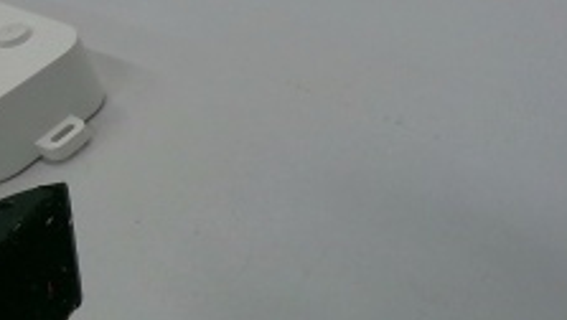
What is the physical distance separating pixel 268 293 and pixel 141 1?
20.2cm

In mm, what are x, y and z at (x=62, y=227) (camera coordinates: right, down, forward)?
(-36, 11, 88)

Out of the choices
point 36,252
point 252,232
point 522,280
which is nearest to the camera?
point 36,252

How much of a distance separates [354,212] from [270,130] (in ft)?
0.169

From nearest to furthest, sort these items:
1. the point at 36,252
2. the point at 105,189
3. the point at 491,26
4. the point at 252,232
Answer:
the point at 36,252 → the point at 252,232 → the point at 105,189 → the point at 491,26

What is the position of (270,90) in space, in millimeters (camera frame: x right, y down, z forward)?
(-5, -29, 232)

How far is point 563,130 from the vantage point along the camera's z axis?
0.199 metres

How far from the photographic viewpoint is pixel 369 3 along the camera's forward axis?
279 mm

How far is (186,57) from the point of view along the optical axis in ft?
0.839

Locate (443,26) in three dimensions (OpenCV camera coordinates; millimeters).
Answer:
(74, -61, 257)

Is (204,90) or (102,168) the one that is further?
(204,90)

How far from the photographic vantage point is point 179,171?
0.200 meters

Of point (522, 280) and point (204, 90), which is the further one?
point (204, 90)

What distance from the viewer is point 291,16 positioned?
0.275m

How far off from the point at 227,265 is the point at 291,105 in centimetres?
7.9

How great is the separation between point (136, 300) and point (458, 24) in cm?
18.9

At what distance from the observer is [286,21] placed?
27.2 cm

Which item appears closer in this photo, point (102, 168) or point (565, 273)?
point (565, 273)

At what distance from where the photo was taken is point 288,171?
0.641ft

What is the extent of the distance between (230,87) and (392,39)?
0.255ft

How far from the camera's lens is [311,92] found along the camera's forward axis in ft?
0.748

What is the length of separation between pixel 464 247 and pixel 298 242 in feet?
0.164

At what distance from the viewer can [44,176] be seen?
20.3 centimetres
